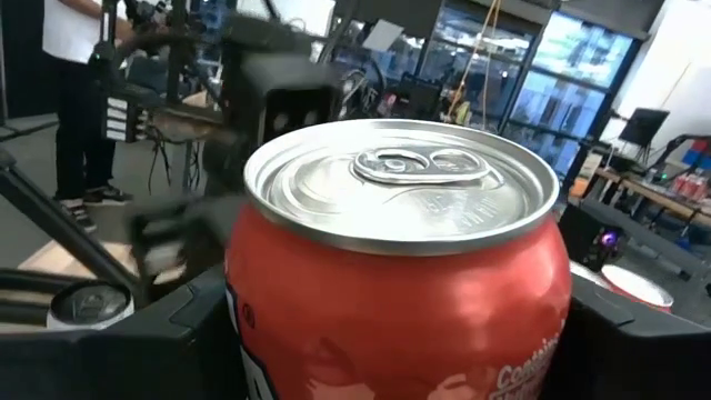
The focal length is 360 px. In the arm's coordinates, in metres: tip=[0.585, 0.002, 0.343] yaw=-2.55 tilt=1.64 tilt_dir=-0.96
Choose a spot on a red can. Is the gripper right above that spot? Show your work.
Red can: at (398, 270)
Spot straight below the gripper: (388, 256)
Offset right in the picture: about -0.008 m (as if seen from straight overhead; perspective puts the point's pixel right of the landing spot)
Offset up in the picture: about -0.046 m
Picture right, in the arm's axes = (cos(yaw), sin(yaw)) = (cos(-2.55), sin(-2.55)) = (-0.830, -0.558)
Picture up, in the arm's axes = (-sin(yaw), cos(yaw)) = (0.558, -0.830)
Move = offset right * picture right + offset up * picture up = -0.008 * (-0.830, -0.558) + (-0.046) * (0.558, -0.830) = (-0.019, 0.043) m
Target = tip + move = (0.585, 0.002) + (-0.019, 0.043) = (0.566, 0.045) m
Length of the move = sqrt((-0.019)^2 + 0.043^2) = 0.047 m
Lined up (within 0.02 m)? 0.047 >= 0.02, so no
